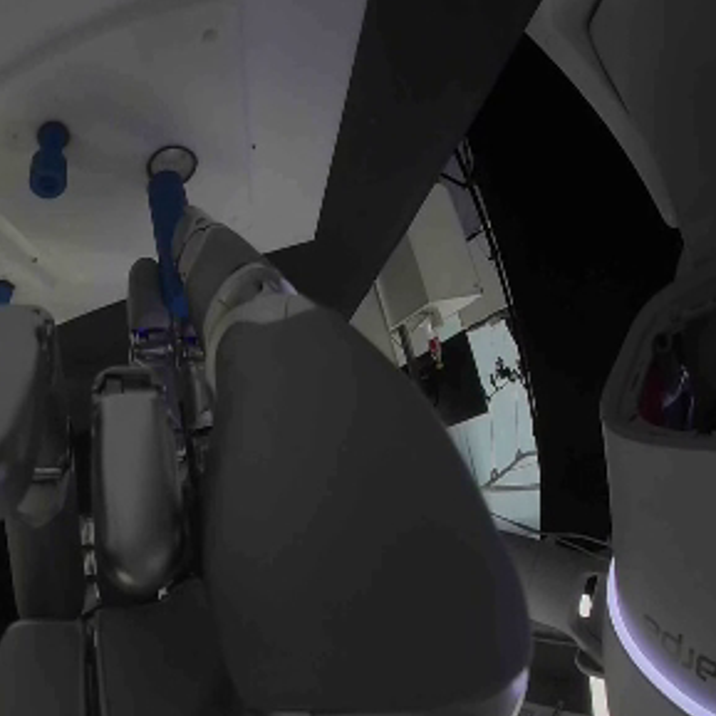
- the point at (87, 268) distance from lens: 5.6 in.
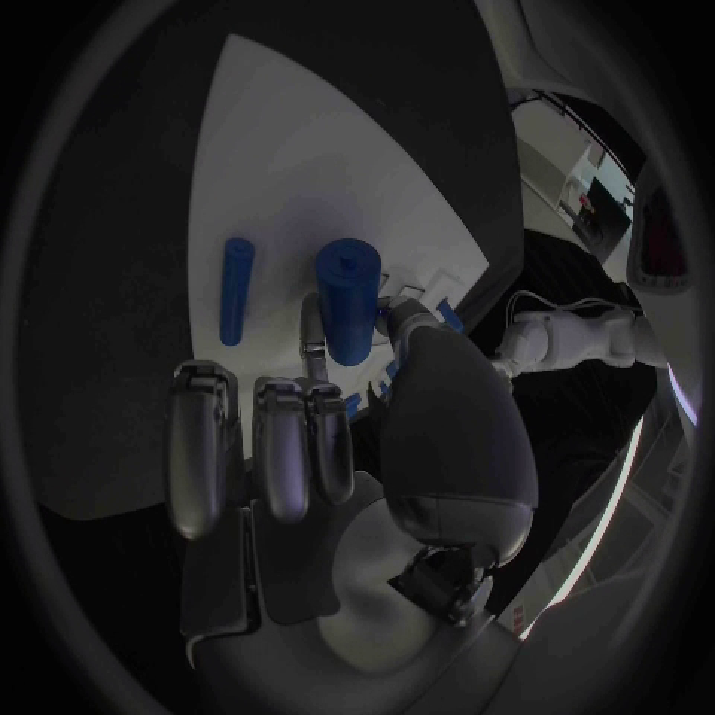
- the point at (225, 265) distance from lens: 3.1 in.
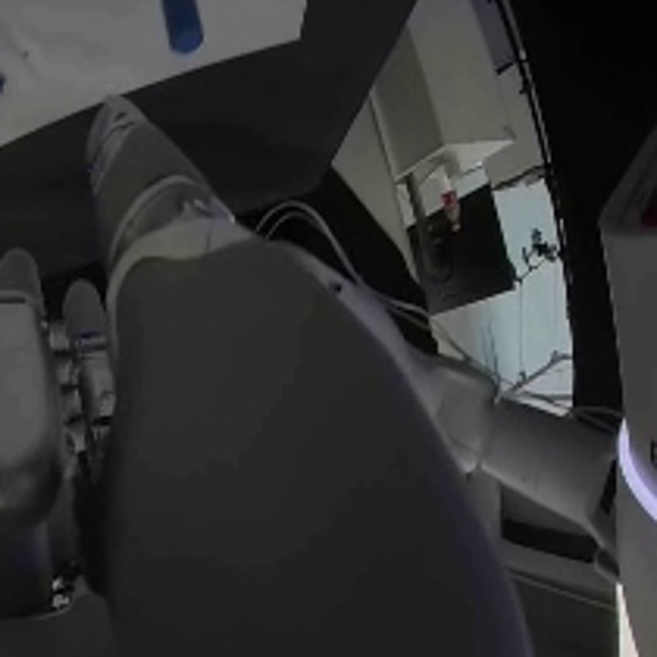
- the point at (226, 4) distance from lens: 8.3 in.
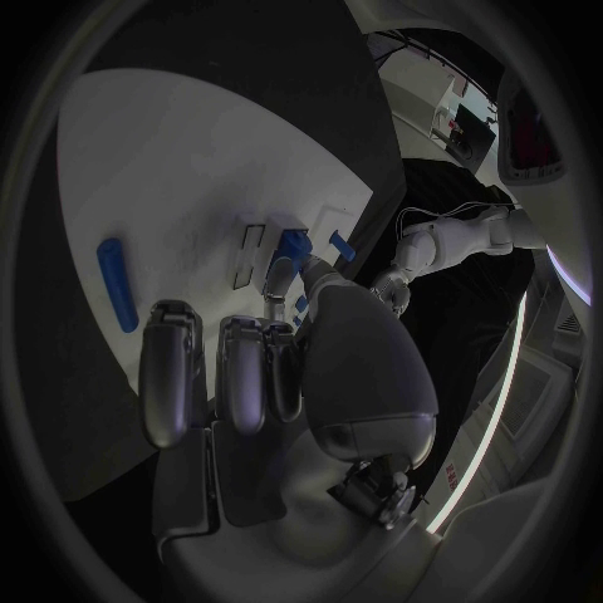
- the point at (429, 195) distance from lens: 34.9 in.
